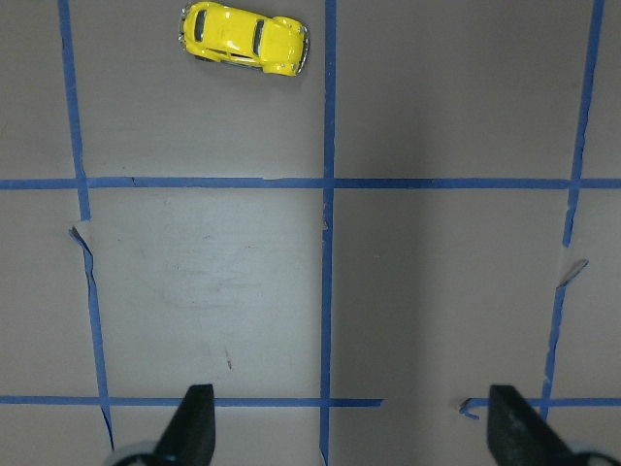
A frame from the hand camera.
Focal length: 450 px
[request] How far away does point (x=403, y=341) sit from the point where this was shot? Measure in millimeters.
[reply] Around 477 mm.
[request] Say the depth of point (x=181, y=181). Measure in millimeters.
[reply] That's 439 mm.
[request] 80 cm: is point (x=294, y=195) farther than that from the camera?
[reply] Nope
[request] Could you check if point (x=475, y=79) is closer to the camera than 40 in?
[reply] Yep
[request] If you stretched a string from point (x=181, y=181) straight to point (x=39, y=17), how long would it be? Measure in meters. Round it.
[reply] About 0.19 m apart.
